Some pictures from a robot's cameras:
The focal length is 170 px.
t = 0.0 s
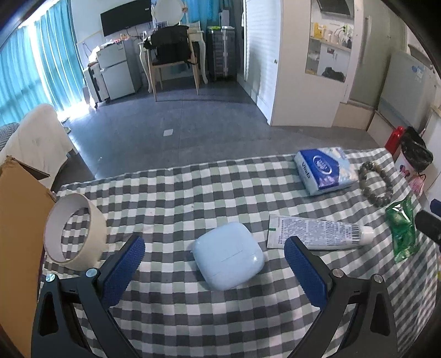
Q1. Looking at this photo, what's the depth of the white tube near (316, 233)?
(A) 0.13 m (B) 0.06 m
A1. (A)

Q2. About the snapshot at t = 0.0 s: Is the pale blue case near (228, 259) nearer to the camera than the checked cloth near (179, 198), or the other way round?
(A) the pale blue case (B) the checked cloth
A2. (A)

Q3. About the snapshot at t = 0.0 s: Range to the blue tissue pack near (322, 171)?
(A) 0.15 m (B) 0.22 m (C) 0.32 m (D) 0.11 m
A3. (A)

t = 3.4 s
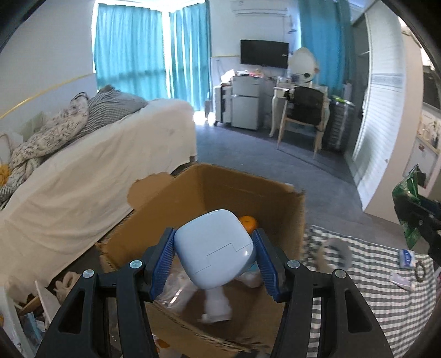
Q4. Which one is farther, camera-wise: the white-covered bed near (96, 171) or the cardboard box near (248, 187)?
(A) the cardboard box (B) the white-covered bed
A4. (B)

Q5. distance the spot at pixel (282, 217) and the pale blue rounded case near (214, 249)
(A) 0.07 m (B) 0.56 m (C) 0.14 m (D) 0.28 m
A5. (D)

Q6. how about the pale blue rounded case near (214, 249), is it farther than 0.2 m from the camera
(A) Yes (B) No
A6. (B)

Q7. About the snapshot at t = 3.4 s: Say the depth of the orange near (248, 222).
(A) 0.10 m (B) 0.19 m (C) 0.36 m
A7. (C)

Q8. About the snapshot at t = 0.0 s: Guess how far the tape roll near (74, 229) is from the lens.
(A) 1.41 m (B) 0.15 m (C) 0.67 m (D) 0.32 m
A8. (B)

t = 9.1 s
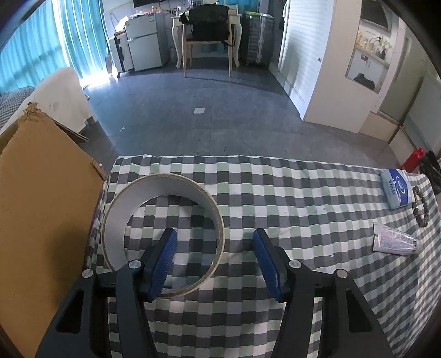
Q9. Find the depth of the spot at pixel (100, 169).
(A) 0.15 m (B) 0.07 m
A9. (A)

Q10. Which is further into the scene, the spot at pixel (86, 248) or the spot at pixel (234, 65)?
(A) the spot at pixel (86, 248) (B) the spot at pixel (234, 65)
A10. (B)

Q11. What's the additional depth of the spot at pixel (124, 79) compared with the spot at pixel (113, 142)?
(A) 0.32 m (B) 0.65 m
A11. (B)

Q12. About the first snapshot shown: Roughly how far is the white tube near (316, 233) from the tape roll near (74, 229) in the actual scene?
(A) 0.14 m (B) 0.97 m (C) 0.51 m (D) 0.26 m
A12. (D)

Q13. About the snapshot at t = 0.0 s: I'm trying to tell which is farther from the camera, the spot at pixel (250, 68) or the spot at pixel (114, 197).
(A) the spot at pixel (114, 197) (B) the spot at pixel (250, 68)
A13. (B)

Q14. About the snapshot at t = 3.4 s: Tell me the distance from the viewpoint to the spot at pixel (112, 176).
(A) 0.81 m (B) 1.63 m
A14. (A)

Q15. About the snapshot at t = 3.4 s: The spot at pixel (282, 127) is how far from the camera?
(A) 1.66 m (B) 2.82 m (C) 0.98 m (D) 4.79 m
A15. (A)

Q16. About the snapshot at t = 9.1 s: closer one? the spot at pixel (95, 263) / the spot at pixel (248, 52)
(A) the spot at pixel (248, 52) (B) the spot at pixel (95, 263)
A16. (B)

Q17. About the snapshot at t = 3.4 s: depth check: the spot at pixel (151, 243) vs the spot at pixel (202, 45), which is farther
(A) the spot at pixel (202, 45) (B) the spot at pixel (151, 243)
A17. (A)

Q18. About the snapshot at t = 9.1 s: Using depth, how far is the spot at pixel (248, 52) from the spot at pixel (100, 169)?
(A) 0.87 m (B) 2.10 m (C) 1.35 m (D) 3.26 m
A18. (B)

